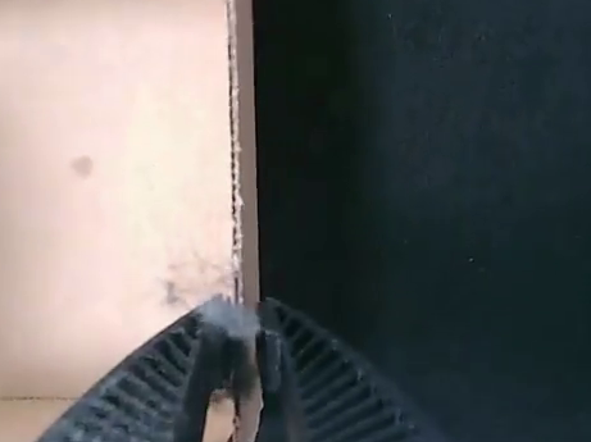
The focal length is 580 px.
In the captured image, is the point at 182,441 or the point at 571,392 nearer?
the point at 182,441

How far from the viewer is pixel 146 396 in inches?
3.99

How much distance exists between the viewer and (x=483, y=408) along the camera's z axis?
0.530ft

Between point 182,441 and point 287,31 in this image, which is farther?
point 287,31

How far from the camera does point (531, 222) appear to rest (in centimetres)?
16.6

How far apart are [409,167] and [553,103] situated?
43mm

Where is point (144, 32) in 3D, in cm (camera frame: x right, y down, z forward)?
(-4.3, -5.4, 16.7)

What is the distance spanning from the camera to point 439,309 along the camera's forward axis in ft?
0.543

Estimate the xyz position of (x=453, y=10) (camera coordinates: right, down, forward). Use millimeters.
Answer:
(46, -61, 174)

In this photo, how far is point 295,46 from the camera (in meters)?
0.177

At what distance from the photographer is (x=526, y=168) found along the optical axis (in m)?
0.167

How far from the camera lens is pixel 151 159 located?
167mm

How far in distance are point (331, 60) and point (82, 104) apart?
0.074 m

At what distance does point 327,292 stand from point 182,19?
88mm

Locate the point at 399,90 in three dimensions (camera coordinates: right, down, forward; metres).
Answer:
(0.030, -0.038, 0.173)

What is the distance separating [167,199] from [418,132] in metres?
0.075

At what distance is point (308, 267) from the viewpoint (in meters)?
0.169

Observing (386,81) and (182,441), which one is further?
(386,81)

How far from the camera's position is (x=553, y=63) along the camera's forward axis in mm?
170

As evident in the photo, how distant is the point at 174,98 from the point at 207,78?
0.035 ft
